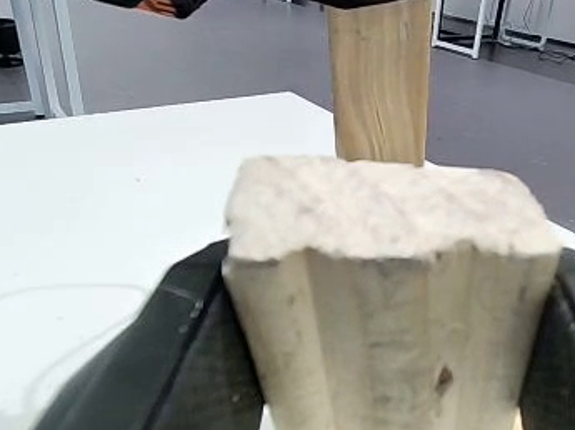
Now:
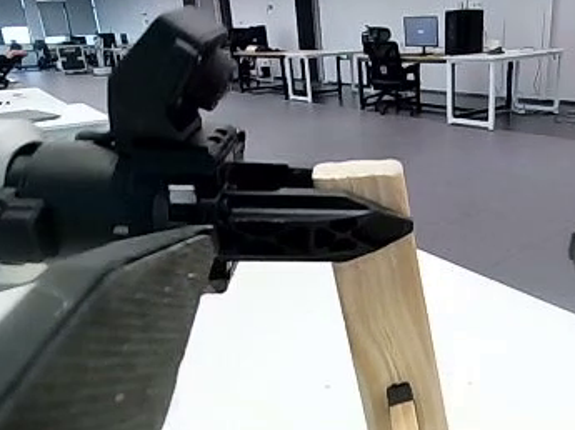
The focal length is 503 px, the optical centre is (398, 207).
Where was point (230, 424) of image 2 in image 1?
hidden
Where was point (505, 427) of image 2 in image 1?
hidden
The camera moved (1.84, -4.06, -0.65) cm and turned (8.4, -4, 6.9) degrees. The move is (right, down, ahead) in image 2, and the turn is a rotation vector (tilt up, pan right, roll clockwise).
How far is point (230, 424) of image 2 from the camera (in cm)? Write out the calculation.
Same point in image 1: hidden, so can't triangulate
Depth ≈ 39.1 cm
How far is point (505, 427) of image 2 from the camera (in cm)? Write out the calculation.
Same point in image 1: hidden, so can't triangulate
Depth ≈ 38.3 cm
